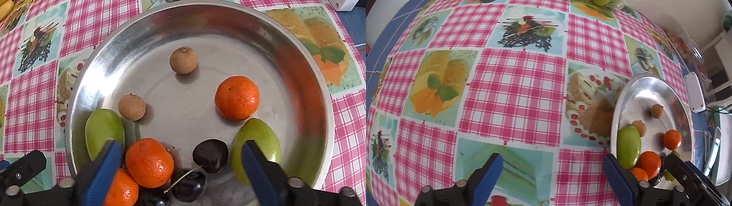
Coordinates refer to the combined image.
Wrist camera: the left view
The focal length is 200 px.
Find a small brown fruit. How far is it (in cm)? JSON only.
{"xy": [131, 107], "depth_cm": 17.0}
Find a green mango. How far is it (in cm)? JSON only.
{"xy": [102, 131], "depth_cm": 15.5}
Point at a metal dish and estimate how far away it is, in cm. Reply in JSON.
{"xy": [303, 61], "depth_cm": 14.8}
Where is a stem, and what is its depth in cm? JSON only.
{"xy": [182, 179], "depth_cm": 14.1}
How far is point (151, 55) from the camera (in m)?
0.206
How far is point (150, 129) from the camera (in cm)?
18.3
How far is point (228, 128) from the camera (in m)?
0.171
